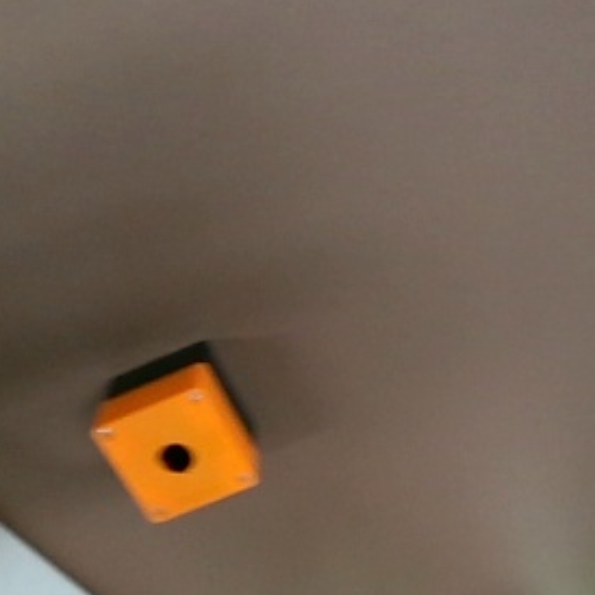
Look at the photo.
The estimated width of the orange box is 0.082 m.
The orange box lies at roughly 0.501 m from the camera.
